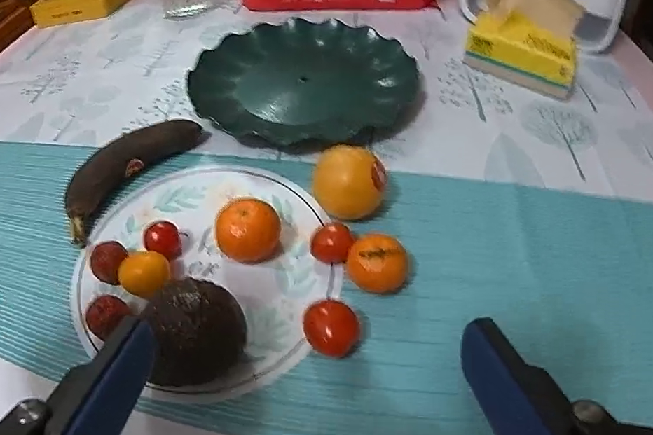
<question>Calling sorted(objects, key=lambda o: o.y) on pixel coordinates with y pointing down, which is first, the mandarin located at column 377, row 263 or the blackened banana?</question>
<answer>the blackened banana</answer>
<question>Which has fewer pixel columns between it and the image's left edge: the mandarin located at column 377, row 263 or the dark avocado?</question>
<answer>the dark avocado</answer>
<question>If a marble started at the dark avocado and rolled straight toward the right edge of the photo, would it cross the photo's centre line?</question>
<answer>yes</answer>
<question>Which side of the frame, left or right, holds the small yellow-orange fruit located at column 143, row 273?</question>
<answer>left</answer>
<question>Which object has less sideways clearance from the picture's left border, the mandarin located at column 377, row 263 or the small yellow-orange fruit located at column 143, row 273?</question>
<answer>the small yellow-orange fruit</answer>
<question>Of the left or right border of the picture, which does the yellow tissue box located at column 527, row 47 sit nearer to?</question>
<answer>right</answer>
